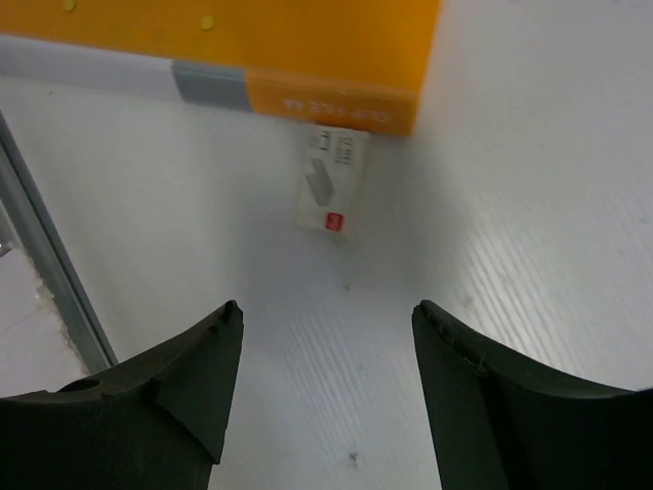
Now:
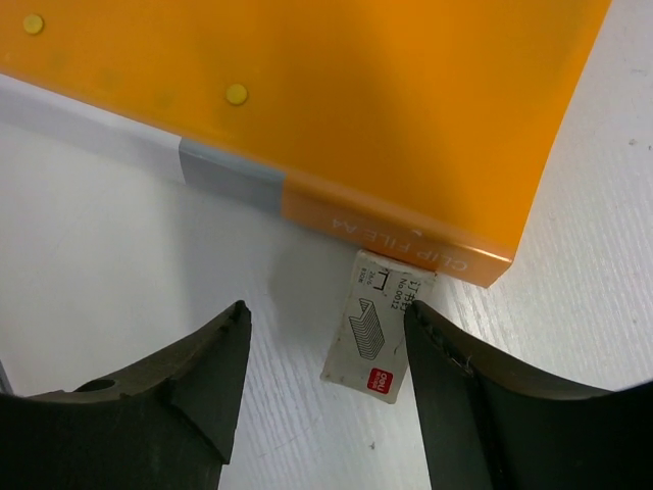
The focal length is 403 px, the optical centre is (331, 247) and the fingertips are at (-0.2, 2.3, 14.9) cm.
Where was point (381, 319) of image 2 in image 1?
[329, 172]
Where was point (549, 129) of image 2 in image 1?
out of view
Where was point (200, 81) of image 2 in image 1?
[181, 18]
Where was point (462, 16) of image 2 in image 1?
out of view
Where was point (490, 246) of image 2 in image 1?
[399, 92]
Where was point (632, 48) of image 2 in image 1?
out of view
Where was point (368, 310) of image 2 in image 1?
[319, 167]
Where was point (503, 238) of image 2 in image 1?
[410, 83]
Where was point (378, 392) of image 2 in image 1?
[333, 230]
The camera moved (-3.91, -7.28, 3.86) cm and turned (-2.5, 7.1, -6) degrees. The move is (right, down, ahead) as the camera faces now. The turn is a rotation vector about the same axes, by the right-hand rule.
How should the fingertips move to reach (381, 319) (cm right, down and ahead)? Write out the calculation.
Match in image 1: (329, 172)
Lens distortion: small
With the camera's turn undone = (329, 172) rotated by (2.5, -7.1, 6) degrees = (288, 151)
Disparity in y = 151 - 319 = -168 px
Pixels from centre = 151 - 247 = -96 px
Depth = (focal length × move down - pixels from centre × move ahead) / disparity = (403 × (-7.28) - (-96) × 3.86) / (-168) = (-2933.84 - (-370.56)) / (-168) = -2563.28 / (-168) = 15.3 cm
Right of the camera = (x - centre x) × depth / focal length = (381 - 331) × 15.3 / 403 = 1.9 cm
Down from the camera = (y - centre y) × depth / focal length = (319 - 247) × 15.3 / 403 = 2.7 cm
Offset = (right, down, depth) - fingertips = (1.9, 2.7, 15.3) - (-0.2, 2.3, 14.9) = (2.1, 0.4, 0.4) cm
Between the fingers? maybe
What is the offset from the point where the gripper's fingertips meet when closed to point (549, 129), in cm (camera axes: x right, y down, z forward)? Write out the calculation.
Match in image 1: out of view, so can't triangulate
Depth by eye ≈ 13.9 cm
Right of the camera = (x - centre x) × depth / focal length = (549 - 331) × 13.9 / 403 = 7.5 cm
Down from the camera = (y - centre y) × depth / focal length = (129 - 247) × 13.9 / 403 = -4.1 cm
Offset = (right, down, depth) - fingertips = (7.5, -4.1, 13.9) - (-0.2, 2.3, 14.9) = (7.7, -6.4, -1.0) cm
Between the fingers? no
